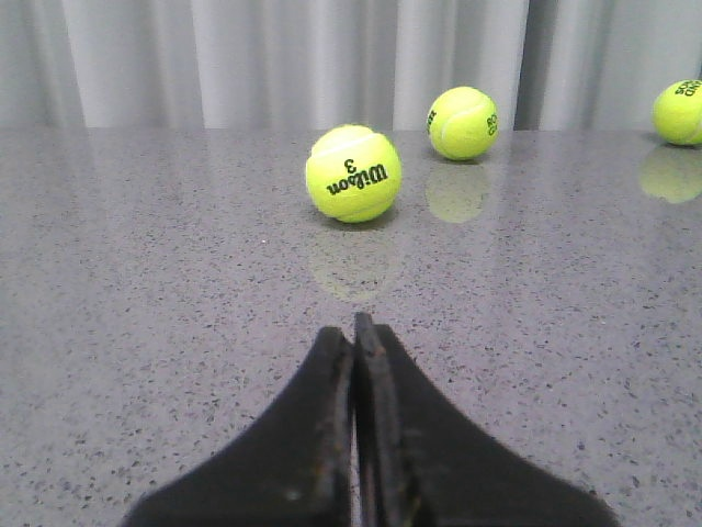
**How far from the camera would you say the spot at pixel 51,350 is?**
~25.8 centimeters

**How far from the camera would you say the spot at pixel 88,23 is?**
~60.9 centimeters

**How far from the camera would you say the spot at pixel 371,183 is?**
~36.2 centimeters

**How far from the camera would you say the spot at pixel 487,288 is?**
~30.5 centimeters

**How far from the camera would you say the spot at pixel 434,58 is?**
~61.7 centimeters

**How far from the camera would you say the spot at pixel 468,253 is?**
~34.5 centimeters

